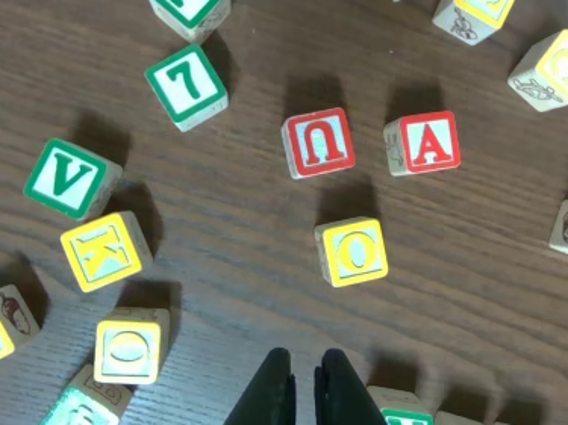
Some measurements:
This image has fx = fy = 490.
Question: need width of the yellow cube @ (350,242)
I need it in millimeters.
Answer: About 33 millimeters.

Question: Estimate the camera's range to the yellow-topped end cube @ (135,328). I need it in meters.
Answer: About 0.23 meters.

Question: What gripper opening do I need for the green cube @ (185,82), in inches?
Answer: About 1 inch.

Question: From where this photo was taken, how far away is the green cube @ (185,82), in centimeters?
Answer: About 24 centimeters.

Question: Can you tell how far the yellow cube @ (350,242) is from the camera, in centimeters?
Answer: About 25 centimeters.

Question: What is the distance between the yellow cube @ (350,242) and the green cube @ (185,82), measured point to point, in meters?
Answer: About 0.11 meters.

